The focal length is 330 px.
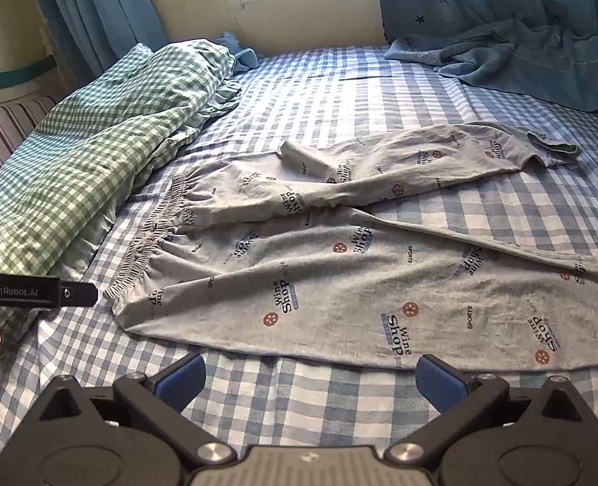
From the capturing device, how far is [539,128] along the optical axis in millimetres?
541

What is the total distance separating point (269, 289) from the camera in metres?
0.369

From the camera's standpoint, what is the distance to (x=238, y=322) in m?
0.350

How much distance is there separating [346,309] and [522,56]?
3.275 feet

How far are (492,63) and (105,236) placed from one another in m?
1.016

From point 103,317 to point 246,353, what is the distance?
234 millimetres

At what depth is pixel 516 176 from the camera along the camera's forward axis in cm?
44.8

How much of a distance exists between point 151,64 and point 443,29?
968 mm

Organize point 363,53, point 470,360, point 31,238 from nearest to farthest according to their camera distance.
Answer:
1. point 470,360
2. point 31,238
3. point 363,53

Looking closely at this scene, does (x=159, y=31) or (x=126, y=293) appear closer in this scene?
(x=126, y=293)

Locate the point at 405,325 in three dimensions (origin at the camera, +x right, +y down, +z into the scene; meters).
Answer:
(0.107, 0.082, 0.313)

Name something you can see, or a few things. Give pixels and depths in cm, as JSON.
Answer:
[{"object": "pants", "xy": [351, 280], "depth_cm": 35.6}]

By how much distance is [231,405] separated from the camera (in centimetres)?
29.0

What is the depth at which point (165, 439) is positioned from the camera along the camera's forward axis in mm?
57

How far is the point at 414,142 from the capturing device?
0.536 meters

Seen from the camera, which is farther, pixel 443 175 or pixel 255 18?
pixel 255 18

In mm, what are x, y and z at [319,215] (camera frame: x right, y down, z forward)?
(26, -36, 433)

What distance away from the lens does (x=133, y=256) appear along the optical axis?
45.4cm
